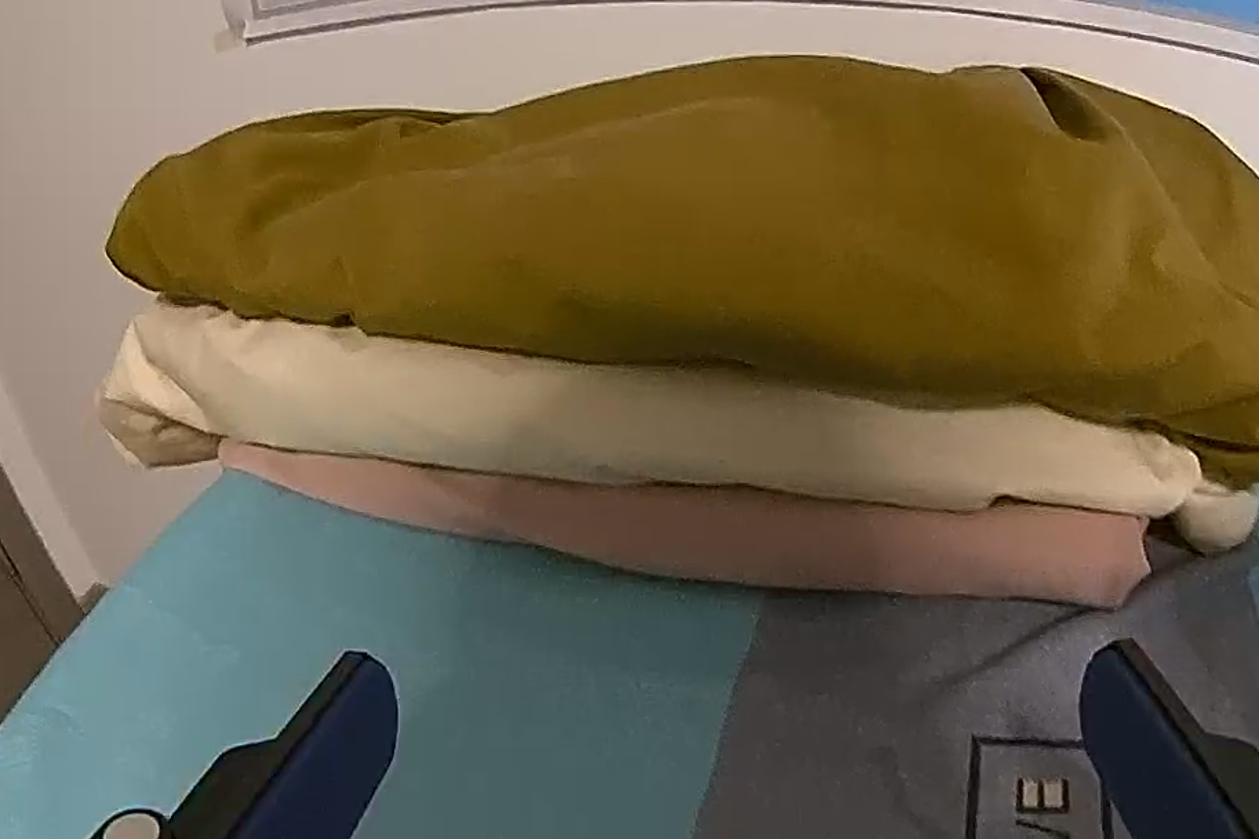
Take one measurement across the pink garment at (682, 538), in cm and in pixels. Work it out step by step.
Real span ~ 2.9 cm
Edge pixels: (679, 578), (686, 487)
Span in the image = sqrt((686 - 679)**2 + (578 - 487)**2) = 91 px
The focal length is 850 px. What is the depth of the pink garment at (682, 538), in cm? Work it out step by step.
Distance = focal length * real span / span in the image = 850 * 2.9 / 91 = 27.1 cm
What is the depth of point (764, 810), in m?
0.199
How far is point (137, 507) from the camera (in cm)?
91.9
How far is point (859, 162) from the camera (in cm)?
25.1
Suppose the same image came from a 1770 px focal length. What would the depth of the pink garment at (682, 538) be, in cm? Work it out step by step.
Distance = focal length * real span / span in the image = 1770 * 2.9 / 91 = 56.4 cm
